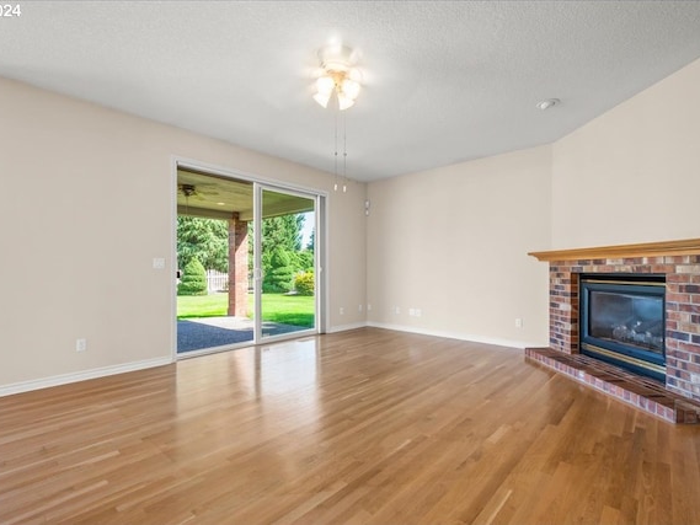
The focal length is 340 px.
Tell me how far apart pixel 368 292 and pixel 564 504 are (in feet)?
16.7

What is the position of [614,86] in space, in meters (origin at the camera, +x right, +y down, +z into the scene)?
(2.33, -1.55, 2.97)

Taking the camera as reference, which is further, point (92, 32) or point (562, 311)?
point (562, 311)

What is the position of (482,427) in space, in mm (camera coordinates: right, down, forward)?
(912, 1130, 2334)

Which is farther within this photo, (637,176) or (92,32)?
(637,176)

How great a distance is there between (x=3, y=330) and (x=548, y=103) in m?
5.32

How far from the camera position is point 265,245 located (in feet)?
16.7

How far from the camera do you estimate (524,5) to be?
2.07 meters

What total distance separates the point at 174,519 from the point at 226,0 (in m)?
2.75

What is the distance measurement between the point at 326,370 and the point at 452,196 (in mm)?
3321

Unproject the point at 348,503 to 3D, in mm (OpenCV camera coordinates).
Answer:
(-4, 1116, 1592)

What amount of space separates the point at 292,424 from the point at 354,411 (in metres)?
0.49

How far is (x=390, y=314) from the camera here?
6.20m

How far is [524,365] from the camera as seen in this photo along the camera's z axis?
149 inches

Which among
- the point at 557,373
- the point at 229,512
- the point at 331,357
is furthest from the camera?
the point at 331,357

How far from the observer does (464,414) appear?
253 cm

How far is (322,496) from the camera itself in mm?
1649

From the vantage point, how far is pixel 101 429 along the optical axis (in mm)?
2383

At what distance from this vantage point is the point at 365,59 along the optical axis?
8.69ft

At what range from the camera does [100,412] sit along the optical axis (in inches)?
105

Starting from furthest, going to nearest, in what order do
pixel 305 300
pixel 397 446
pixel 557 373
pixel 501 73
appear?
1. pixel 305 300
2. pixel 557 373
3. pixel 501 73
4. pixel 397 446

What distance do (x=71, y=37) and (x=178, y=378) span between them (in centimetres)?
293

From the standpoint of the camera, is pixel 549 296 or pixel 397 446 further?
pixel 549 296
